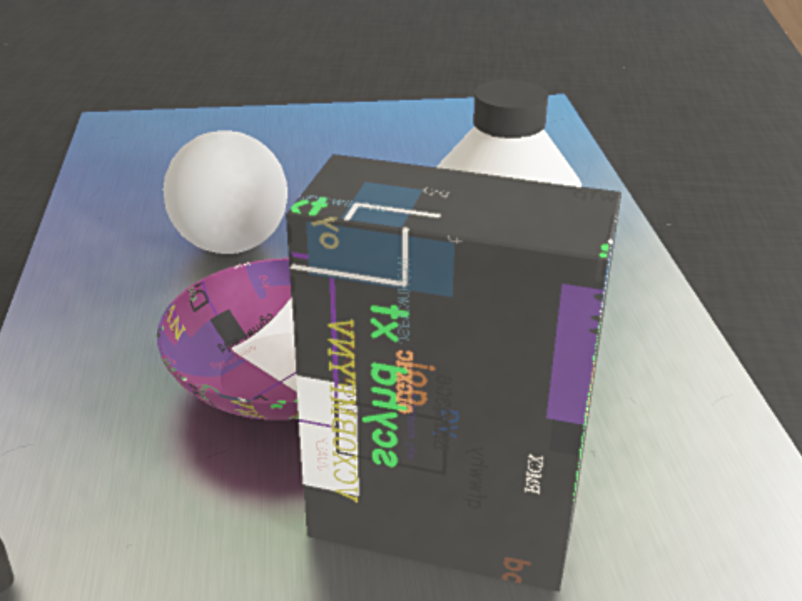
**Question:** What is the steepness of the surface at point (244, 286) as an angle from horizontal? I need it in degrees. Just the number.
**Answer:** 58

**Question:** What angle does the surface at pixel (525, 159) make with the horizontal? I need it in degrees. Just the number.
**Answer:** 53

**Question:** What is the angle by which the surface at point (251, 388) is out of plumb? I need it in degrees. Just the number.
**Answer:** 90

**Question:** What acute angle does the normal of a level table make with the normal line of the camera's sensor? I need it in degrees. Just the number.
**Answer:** 56

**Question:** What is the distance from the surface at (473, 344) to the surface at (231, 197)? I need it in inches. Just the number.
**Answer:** 9

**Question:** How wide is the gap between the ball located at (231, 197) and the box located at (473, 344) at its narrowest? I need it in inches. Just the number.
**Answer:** 6

